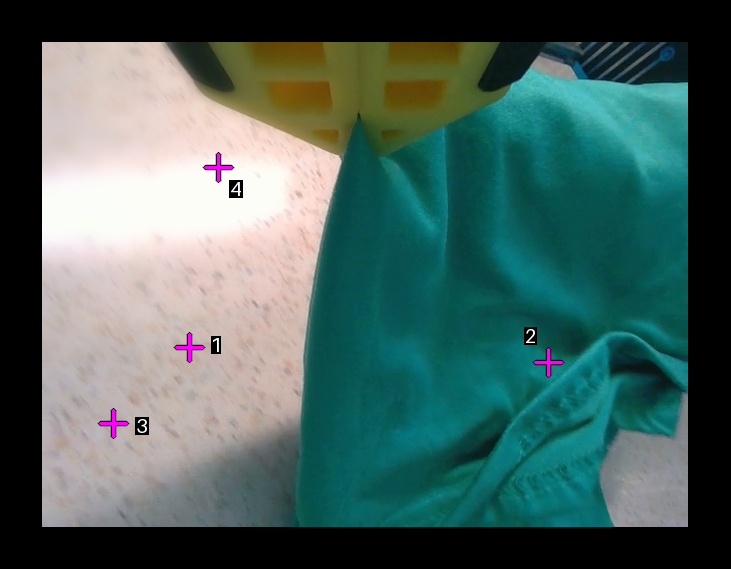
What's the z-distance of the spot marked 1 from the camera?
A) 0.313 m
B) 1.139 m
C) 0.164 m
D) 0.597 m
C
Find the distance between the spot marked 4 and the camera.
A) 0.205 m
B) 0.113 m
A
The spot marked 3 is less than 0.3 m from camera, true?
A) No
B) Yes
B
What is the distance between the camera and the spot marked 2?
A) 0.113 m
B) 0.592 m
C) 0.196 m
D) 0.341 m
C
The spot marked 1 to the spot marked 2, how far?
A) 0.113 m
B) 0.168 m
B
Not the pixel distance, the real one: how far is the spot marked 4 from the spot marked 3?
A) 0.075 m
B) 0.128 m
B
